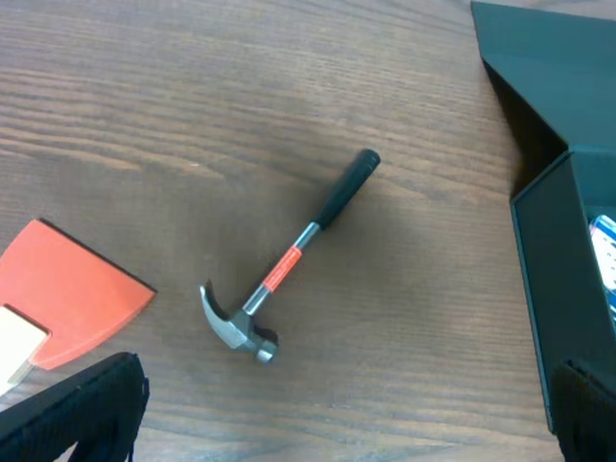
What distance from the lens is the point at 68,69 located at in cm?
35.8

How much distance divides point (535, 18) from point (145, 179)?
42.9 cm

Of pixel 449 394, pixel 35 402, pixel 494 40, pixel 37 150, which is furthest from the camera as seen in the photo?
pixel 494 40

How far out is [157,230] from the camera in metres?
0.309

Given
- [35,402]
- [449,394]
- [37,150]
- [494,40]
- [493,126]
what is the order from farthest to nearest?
[494,40], [493,126], [37,150], [449,394], [35,402]

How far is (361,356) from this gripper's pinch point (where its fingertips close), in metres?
0.197

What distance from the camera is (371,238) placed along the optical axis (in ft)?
1.040

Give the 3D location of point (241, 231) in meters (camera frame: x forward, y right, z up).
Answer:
(0.312, -0.048, 0.000)

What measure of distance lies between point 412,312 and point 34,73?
1.155 ft

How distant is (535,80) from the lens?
1.177 feet

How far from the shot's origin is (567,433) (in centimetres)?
8.3

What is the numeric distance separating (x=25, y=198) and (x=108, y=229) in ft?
0.206

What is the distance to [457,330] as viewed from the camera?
0.962 ft

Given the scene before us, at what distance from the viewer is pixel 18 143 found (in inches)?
12.95

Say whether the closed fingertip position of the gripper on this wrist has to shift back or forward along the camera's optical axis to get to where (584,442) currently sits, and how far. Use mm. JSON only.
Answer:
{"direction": "back", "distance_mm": 17}

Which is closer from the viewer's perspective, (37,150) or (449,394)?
(449,394)

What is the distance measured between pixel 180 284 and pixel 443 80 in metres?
0.294

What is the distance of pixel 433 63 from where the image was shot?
0.392 meters

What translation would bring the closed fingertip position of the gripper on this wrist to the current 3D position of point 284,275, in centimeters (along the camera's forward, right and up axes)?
(19.6, -2.4, 0.3)

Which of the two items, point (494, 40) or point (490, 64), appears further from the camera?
point (494, 40)

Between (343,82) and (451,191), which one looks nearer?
(451,191)

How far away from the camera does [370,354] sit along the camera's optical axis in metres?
0.283

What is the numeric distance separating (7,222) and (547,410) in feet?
1.296

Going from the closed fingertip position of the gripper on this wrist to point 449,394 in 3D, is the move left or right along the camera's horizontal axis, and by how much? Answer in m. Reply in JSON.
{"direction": "right", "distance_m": 0.088}

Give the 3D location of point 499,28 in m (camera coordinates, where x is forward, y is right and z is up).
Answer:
(0.418, 0.202, 0.213)

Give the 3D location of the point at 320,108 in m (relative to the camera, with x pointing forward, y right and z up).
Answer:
(0.361, 0.011, 0.106)

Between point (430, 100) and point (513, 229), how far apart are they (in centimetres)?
13.9
